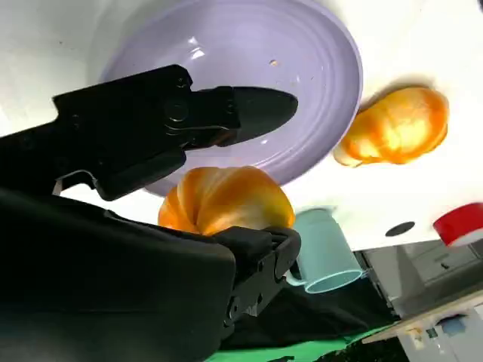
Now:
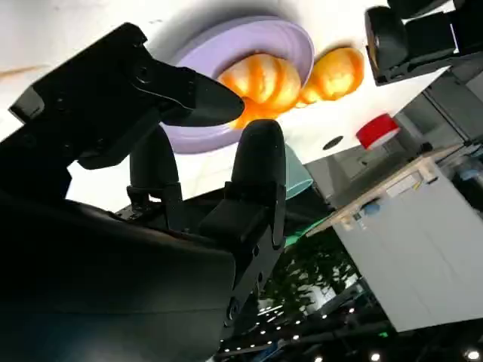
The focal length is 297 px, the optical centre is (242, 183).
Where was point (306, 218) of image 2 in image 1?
[359, 321]
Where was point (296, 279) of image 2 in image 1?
out of view
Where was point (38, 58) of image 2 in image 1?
out of view
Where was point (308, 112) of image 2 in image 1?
[361, 177]
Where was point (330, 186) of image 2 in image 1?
[397, 286]
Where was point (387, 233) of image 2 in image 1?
out of view
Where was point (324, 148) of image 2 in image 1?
[387, 235]
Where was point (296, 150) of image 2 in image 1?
[345, 229]
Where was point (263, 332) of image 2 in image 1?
out of view
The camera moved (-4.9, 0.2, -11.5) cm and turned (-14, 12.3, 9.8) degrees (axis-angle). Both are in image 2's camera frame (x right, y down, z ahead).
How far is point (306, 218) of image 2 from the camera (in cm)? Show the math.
In image 1: (359, 321)
Lens distortion: small
With the camera's turn undone = (359, 321) rotated by (14, -12.3, -9.8) degrees = (298, 221)
Shift in x = 298 - 306 = -8 px, too small to triangulate
Depth ~ 115.4 cm
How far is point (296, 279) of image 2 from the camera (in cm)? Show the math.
In image 1: out of view, so can't triangulate
Depth ~ 434.2 cm
